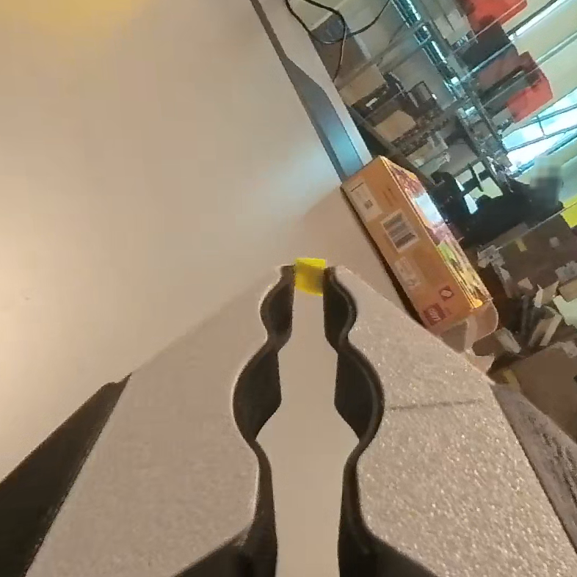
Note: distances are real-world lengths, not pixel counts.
[INFO] direct distance the spot at (94, 50)–the spot at (555, 446): 284 mm
[INFO] direct distance the spot at (15, 81)–the spot at (289, 356): 163 mm
[INFO] direct distance the spot at (423, 235)–the spot at (13, 150): 365 mm
[INFO] measured depth of the spot at (555, 446): 81 mm
